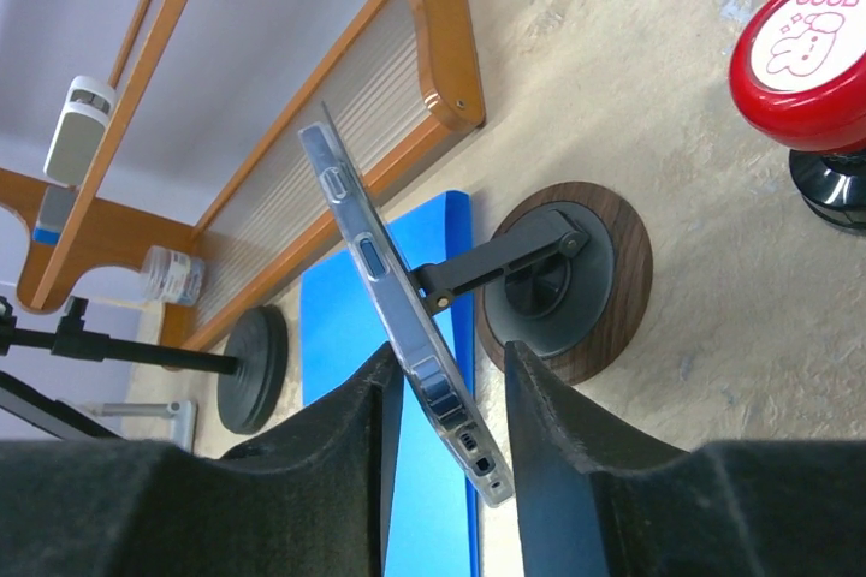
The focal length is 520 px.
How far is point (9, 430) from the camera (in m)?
0.745
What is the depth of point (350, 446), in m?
0.079
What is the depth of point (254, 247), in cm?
52.0
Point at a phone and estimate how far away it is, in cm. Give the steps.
Location: (426, 361)
Edges: (381, 319), (421, 299)
Size in the image = sqrt((421 - 381)^2 + (319 - 299)^2) = 45 px
Physical size: about 1.1 cm
Depth = focal length * physical size / size in the image = 520 * 1.1 / 45 = 12.7 cm
